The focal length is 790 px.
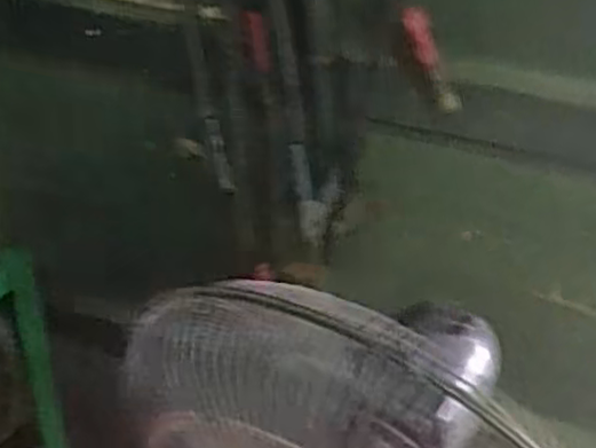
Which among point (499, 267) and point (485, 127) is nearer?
point (485, 127)

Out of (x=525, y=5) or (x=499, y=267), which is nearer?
(x=525, y=5)

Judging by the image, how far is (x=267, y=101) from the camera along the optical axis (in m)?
0.939

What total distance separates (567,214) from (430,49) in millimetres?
273

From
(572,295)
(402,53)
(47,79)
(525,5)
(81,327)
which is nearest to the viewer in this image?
(525,5)

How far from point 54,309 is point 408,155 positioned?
0.678 meters

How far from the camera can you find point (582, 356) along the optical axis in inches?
39.42

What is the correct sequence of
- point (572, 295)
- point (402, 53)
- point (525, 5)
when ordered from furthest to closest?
point (572, 295) > point (402, 53) > point (525, 5)

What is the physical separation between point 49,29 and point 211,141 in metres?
0.328

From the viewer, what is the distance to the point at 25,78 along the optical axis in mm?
1215

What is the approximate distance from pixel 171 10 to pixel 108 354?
1.951 ft

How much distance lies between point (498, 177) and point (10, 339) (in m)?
0.922

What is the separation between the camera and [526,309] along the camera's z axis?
1.013 meters

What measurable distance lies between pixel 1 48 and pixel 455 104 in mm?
688

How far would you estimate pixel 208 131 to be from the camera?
0.977 meters

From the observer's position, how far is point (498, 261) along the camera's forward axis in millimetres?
1007

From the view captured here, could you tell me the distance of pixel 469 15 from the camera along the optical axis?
31.91 inches

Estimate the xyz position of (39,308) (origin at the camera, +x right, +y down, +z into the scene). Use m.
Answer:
(-0.400, 0.131, 1.363)

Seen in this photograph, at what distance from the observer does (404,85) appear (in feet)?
2.989

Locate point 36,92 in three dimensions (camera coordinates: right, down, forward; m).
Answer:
(-0.370, -0.193, 1.215)

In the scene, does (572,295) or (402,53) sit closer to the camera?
(402,53)

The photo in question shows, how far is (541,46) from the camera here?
83.0cm

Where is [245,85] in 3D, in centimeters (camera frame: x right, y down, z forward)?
(-5.9, -16.4, 94.7)
